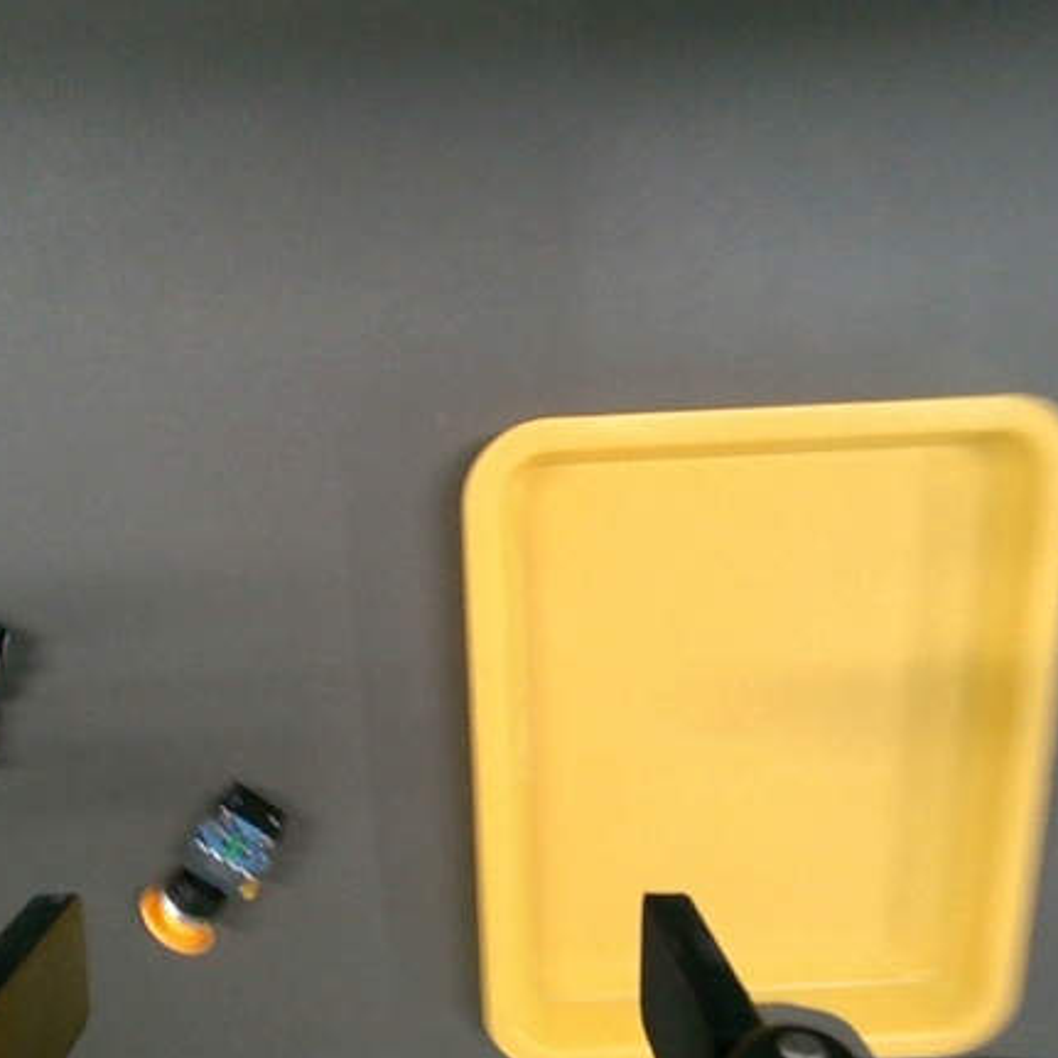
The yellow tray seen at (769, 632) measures 0.270m across.
